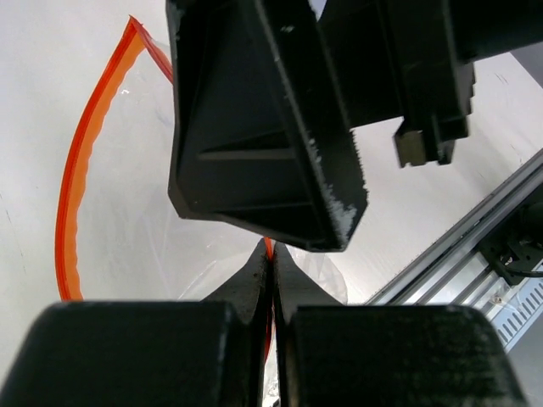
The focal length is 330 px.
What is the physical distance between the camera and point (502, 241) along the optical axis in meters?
0.445

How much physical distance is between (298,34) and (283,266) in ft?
0.235

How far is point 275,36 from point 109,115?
38.7 cm

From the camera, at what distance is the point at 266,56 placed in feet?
0.205

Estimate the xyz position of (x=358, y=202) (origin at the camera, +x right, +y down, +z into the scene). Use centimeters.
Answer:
(2.0, 0.1, 7.9)

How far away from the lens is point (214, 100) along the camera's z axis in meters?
0.091

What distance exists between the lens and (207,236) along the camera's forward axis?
0.369m

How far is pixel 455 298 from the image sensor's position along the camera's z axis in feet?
1.358

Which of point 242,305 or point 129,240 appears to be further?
point 129,240

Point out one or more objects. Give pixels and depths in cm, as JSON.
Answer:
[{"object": "zipper", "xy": [75, 203], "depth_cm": 35.0}]

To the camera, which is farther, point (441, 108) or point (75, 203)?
point (75, 203)

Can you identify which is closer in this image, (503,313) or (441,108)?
(441,108)

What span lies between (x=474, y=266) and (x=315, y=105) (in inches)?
18.33

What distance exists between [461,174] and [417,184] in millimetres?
80

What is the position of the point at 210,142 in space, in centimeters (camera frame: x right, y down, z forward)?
(-1.9, -1.7, 10.0)

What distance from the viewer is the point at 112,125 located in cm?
38.6

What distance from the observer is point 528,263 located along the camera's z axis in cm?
43.9

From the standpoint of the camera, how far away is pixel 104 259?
0.340m
